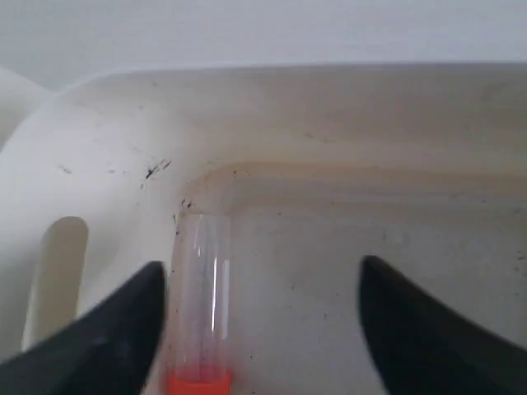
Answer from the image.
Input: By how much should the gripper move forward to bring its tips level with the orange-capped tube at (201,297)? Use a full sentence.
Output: The forward distance from the fingertips along the gripper's pointing direction to the orange-capped tube at (201,297) is 105mm.
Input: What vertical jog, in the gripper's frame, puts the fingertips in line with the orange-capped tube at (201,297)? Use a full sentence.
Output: The gripper's vertical error to the orange-capped tube at (201,297), expressed in its own frame, is 81mm down.
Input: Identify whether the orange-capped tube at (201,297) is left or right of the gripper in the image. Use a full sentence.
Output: With the gripper as reference, the orange-capped tube at (201,297) sits to the left.
